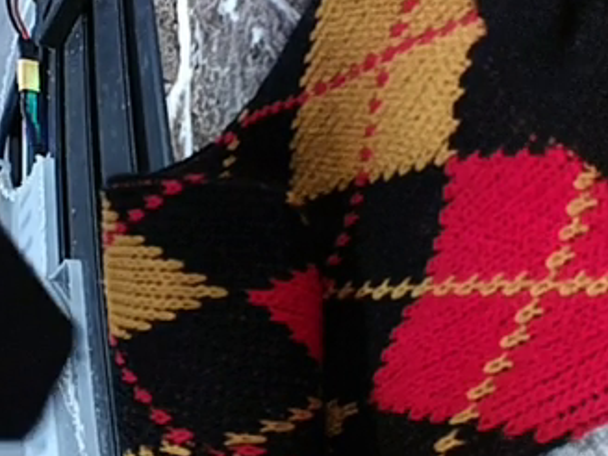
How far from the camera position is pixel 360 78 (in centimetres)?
8.1

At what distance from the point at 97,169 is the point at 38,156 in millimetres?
49

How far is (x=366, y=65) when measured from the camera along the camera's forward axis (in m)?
0.080

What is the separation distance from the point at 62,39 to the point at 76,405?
143mm

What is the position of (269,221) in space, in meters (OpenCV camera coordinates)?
(-0.004, -0.001, 0.082)

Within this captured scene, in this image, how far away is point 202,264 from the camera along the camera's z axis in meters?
0.079

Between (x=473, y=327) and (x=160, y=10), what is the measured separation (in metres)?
0.133

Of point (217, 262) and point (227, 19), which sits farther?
point (227, 19)

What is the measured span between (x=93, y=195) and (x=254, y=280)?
0.124 m

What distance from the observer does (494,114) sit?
6.7 cm

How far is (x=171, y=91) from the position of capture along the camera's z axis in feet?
0.499

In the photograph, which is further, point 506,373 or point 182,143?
point 182,143

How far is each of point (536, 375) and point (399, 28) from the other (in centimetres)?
4.4

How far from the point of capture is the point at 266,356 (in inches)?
3.02

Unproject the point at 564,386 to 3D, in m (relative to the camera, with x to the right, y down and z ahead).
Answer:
(0.025, 0.015, 0.057)

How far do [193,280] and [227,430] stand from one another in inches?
0.75

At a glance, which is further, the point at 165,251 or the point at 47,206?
the point at 47,206

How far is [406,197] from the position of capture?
76 millimetres

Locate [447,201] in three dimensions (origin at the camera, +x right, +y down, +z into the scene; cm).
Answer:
(1.6, -0.3, 7.1)

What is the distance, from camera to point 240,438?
0.072 metres

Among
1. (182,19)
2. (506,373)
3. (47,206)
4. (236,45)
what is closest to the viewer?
(506,373)

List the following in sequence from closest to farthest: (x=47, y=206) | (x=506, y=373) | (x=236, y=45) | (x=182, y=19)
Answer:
(x=506, y=373)
(x=236, y=45)
(x=182, y=19)
(x=47, y=206)

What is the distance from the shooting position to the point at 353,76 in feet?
0.269
